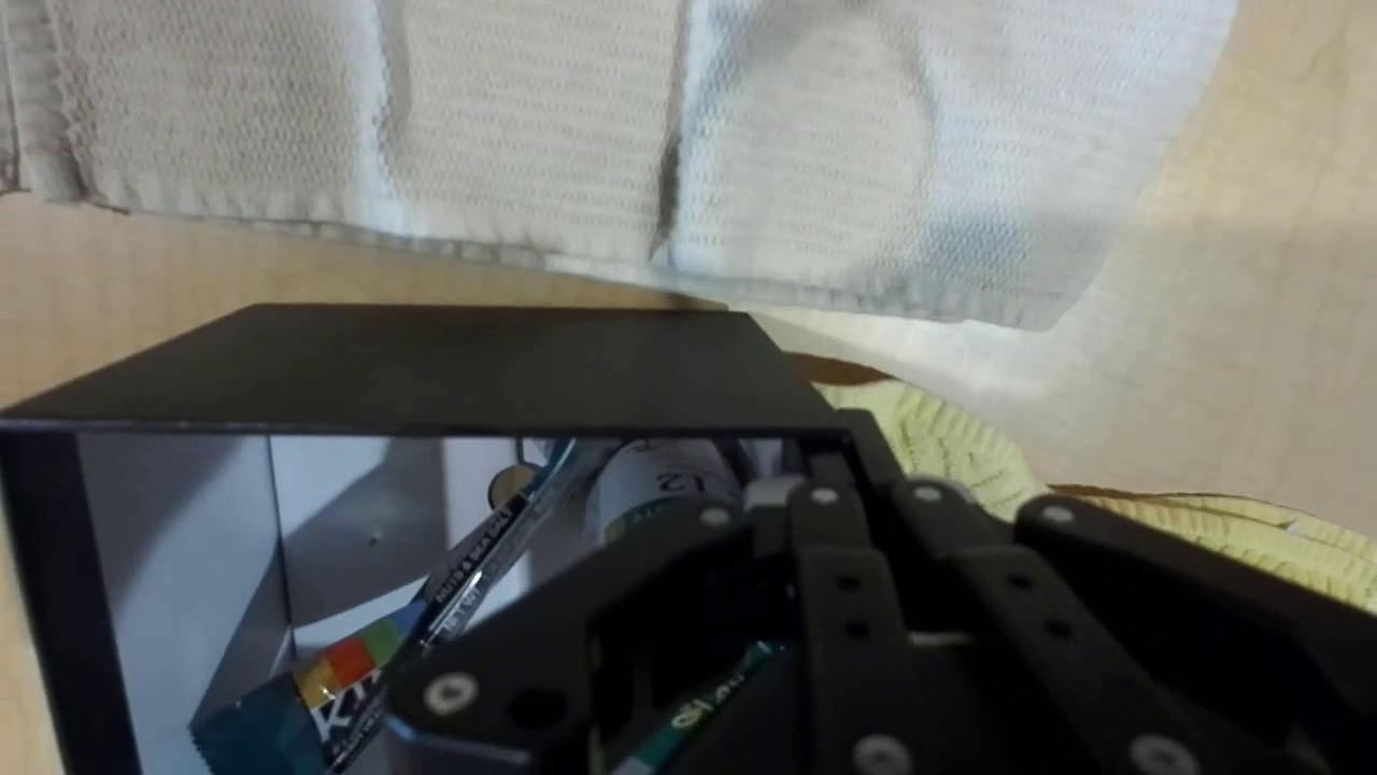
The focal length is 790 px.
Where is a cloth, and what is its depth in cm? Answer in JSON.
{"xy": [839, 154], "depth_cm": 24.7}
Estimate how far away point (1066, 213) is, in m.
0.255
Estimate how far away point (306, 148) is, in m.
0.215
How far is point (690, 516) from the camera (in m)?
0.120
